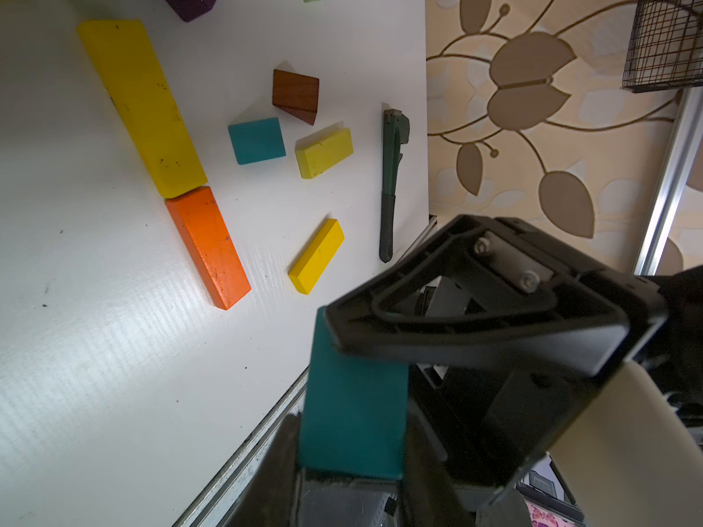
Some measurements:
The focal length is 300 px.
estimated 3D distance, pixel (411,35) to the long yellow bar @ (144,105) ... 471 mm
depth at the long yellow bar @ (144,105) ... 175 mm
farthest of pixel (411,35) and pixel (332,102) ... pixel (411,35)
